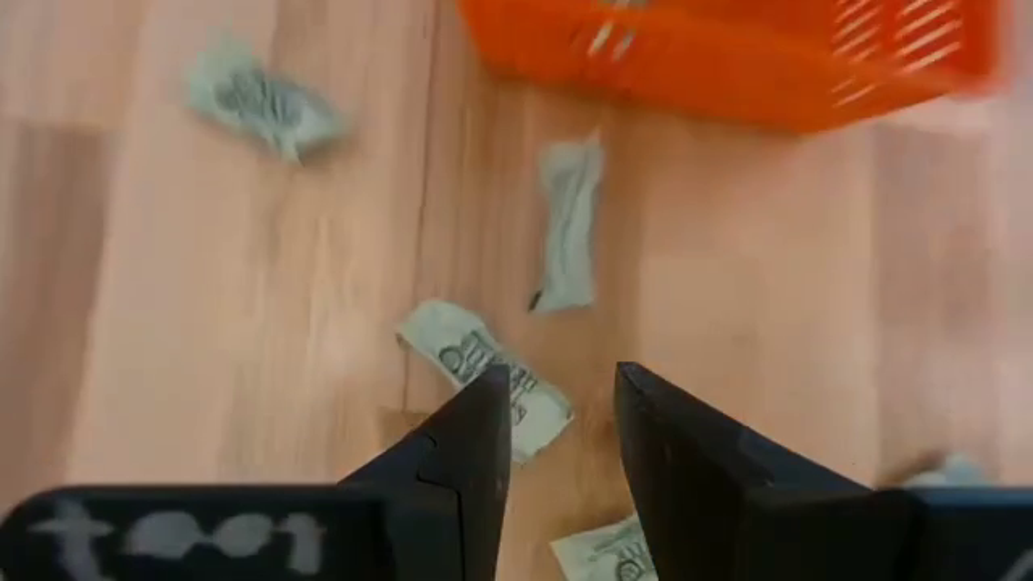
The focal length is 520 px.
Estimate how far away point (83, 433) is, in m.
0.157
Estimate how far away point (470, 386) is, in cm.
9.2
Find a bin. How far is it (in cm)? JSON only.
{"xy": [725, 47], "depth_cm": 13.2}
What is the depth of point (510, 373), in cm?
17.1
